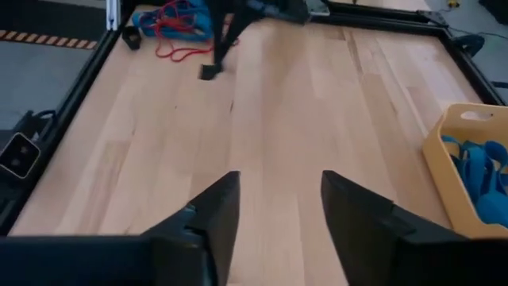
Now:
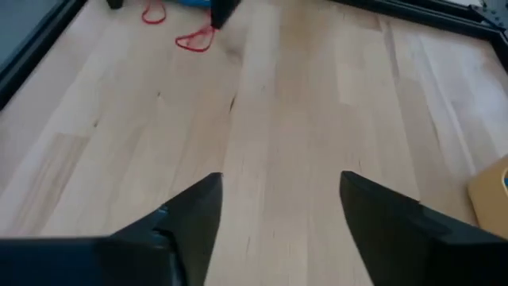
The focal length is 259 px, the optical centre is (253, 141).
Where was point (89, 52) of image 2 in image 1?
[120, 83]
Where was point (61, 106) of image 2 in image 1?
[107, 123]
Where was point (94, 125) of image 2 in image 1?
[133, 133]
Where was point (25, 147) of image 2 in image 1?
[87, 153]
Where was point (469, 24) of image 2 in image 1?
[418, 25]
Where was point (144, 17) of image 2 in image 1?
[157, 53]
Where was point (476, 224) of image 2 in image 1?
[430, 175]
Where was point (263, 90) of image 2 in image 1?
[254, 96]
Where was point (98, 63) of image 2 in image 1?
[128, 90]
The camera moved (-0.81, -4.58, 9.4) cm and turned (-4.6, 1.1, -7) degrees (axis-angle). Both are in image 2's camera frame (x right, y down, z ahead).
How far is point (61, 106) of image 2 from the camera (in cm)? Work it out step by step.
Match in image 1: (107, 123)
Lens distortion: small
With the camera's turn undone = (107, 123) rotated by (4.6, -1.1, 7) degrees = (103, 83)
Parallax in x = 103 - 61 = 42 px
Pixels from centre = 103 - 253 = -150 px
Depth = (focal length * move right - pixels from centre * move ahead) / parallax = (259 * (-0.81) - (-150) * 9.4) / 42 = (-209.79 - (-1410)) / 42 = 1200.21 / 42 = 28.6 cm
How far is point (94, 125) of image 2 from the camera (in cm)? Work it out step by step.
Match in image 1: (133, 133)
Lens distortion: small
With the camera's turn undone = (133, 133) rotated by (4.6, -1.1, 7) degrees = (129, 97)
Parallax in x = 129 - 94 = 35 px
Pixels from centre = 129 - 253 = -124 px
Depth = (focal length * move right - pixels from centre * move ahead) / parallax = (259 * (-0.81) - (-124) * 9.4) / 35 = (-209.79 - (-1165.6)) / 35 = 955.81 / 35 = 27.3 cm
